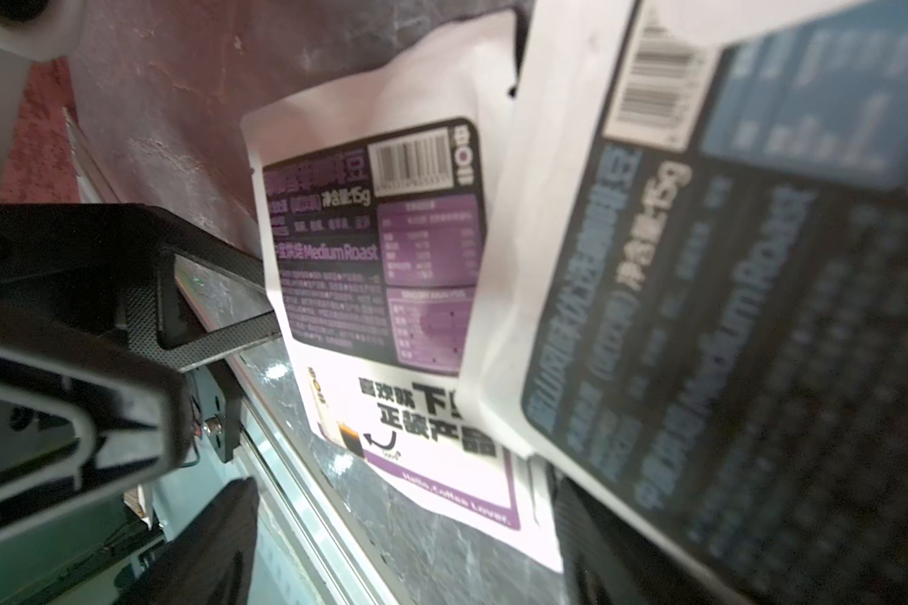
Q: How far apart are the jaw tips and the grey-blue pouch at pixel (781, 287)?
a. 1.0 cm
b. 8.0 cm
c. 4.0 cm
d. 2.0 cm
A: b
